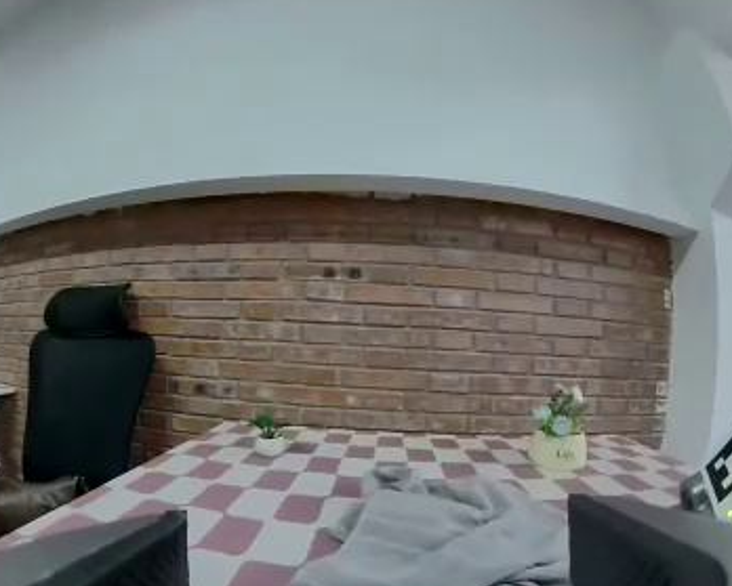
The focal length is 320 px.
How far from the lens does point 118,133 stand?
90.0cm

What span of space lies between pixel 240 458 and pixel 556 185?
1.02m

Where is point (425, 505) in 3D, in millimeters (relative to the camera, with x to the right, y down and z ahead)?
(75, 266, 338)

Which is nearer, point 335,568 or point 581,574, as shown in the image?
point 581,574

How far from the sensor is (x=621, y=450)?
2.032ft

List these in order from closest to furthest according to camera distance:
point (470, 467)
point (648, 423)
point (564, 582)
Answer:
point (564, 582) < point (470, 467) < point (648, 423)

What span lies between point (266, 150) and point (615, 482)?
1.15 meters

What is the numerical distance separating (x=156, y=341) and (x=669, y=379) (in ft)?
5.61

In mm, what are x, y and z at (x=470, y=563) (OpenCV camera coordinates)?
(103, 264, 232)

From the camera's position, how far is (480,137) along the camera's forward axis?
80.4 centimetres

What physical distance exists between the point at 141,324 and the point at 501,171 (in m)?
1.18

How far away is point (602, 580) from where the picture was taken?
0.195ft

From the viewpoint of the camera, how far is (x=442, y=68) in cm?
84.8

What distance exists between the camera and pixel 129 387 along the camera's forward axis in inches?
30.09

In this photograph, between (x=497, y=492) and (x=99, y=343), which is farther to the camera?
(x=99, y=343)

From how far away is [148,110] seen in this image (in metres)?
0.90

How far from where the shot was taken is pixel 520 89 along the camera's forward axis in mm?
825

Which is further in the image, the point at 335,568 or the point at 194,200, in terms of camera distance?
the point at 194,200

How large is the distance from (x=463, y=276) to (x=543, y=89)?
0.64 m

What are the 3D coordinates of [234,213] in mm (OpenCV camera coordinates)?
(-409, -257, 963)

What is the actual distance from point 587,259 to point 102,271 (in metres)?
1.64

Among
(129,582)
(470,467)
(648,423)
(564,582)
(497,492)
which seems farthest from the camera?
(648,423)

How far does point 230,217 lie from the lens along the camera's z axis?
962mm
